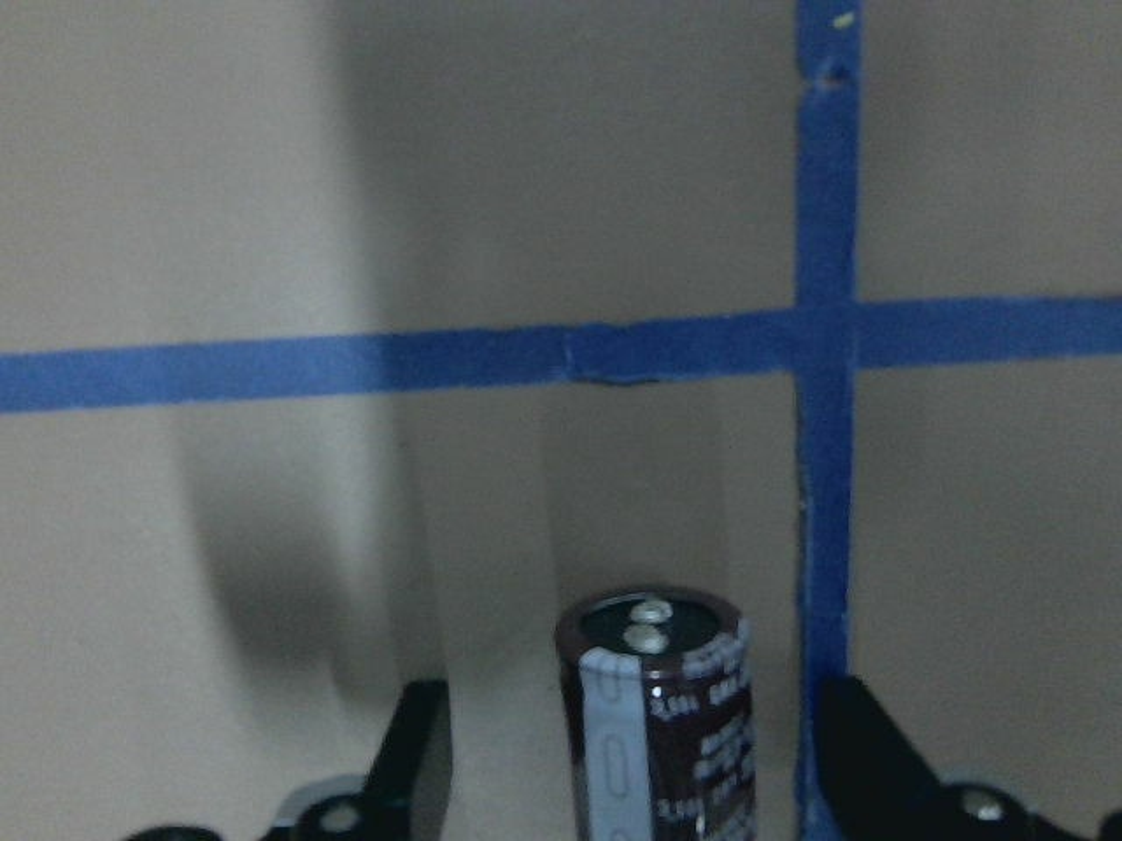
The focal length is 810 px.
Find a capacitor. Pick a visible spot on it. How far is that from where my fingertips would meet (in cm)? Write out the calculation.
Where the fingertips would meet: at (628, 714), depth ≈ 16.0 cm
Capacitor: at (656, 678), depth ≈ 12.2 cm
Ahead = object depth − fingertip depth = 12.2 − 16.0 = -3.8 cm
Right of the fingertips ≈ 0.1 cm
Down from the fingertips ≈ -1.9 cm
Total distance = √(ahead² + right² + down²) = √((-3.8)² + 0.1² + (-1.9)²) = 4.2 cm
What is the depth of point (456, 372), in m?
0.138
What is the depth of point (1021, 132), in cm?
13.2
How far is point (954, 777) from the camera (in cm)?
15.6
